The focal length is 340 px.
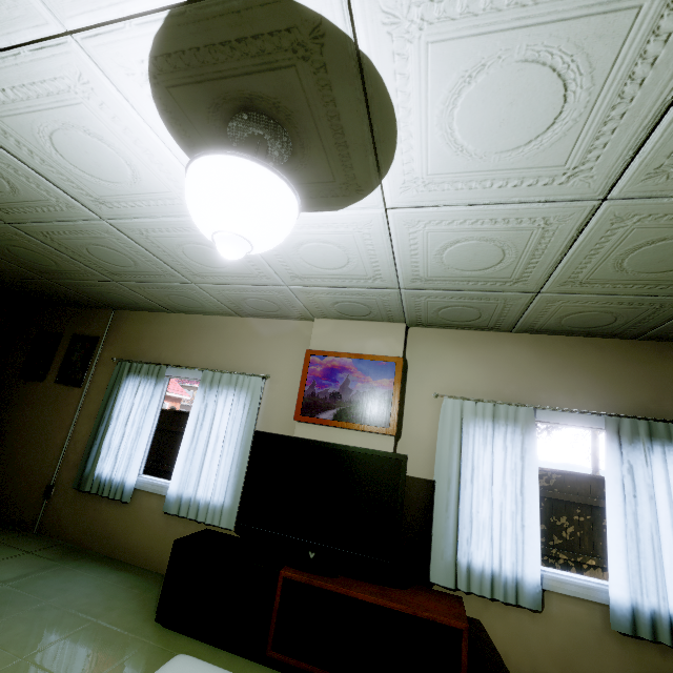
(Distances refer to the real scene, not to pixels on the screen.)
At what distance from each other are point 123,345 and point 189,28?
13.9ft

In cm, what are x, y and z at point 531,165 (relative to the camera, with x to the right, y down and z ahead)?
(82, -72, 142)

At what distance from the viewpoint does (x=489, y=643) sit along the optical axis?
2619mm

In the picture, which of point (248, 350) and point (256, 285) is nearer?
point (256, 285)

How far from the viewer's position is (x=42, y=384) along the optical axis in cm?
461

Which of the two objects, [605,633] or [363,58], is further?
[605,633]

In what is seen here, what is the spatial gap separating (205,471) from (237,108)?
11.1 feet

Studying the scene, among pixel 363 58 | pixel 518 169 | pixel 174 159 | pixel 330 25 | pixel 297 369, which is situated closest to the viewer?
pixel 330 25

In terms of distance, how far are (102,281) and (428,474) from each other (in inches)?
153

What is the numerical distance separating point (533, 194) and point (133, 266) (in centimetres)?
320

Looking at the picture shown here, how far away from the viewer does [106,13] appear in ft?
3.62

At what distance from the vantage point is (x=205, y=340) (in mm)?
4164

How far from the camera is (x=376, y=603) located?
2248 mm

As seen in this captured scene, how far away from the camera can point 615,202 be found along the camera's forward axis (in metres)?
1.54

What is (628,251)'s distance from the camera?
1861 millimetres

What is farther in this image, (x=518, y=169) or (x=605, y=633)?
(x=605, y=633)

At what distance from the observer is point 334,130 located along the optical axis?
1401mm

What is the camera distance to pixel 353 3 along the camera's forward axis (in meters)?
0.98

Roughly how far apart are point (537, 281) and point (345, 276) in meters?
1.36

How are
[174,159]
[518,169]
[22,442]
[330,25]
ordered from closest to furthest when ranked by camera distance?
1. [330,25]
2. [518,169]
3. [174,159]
4. [22,442]

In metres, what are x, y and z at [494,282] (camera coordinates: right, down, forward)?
(1.13, -0.39, 2.40)

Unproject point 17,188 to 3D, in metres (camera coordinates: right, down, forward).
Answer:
(-2.06, -0.95, 2.17)

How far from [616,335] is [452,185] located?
2483 millimetres
